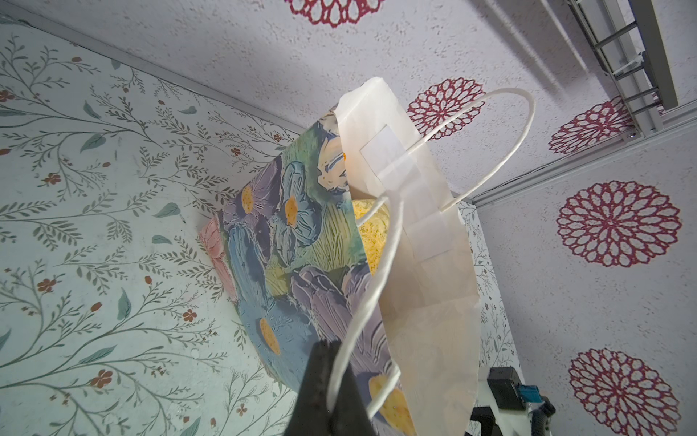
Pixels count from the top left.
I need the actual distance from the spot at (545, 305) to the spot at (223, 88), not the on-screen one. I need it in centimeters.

approx. 99.1 centimetres

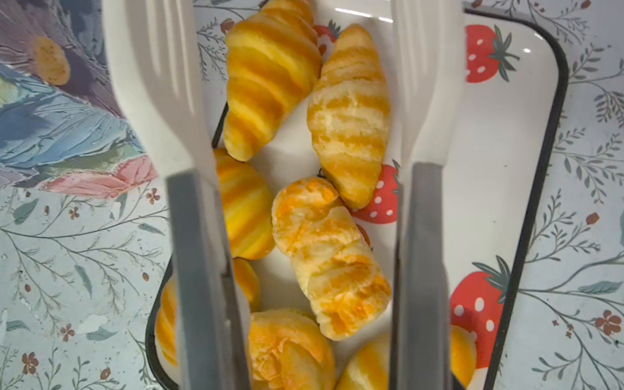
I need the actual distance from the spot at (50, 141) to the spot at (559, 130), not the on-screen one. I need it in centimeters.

approx. 37.2 centimetres

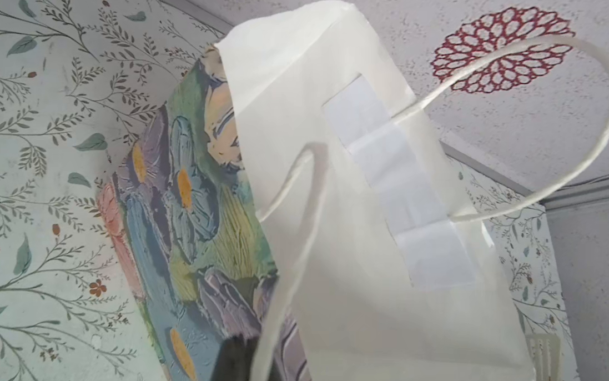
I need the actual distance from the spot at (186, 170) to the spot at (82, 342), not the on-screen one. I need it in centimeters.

approx. 22.5 centimetres

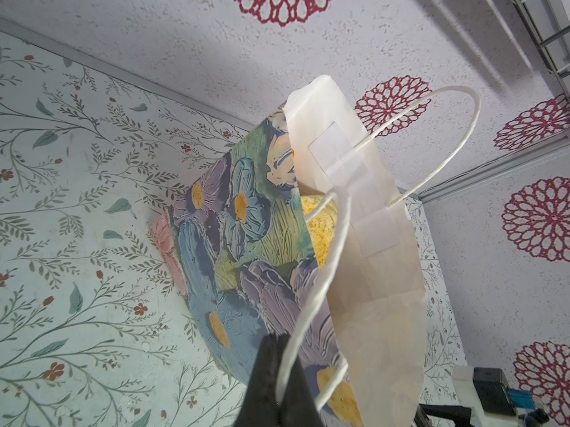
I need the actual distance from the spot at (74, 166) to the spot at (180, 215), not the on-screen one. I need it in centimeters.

approx. 18.5 centimetres

